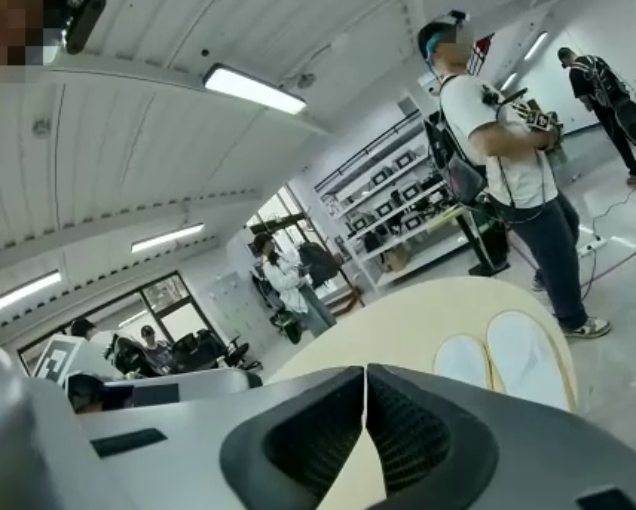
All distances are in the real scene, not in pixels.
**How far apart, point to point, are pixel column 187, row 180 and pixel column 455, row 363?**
Around 364 cm, point to point.

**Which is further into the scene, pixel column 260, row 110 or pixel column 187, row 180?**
Looks like pixel column 187, row 180.

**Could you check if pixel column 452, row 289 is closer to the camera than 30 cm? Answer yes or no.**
no

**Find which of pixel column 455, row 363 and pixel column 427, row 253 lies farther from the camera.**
It would be pixel column 427, row 253.

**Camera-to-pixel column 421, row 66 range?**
It's roughly 257 cm from the lens.

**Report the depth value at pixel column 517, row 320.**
Close to 29 cm.

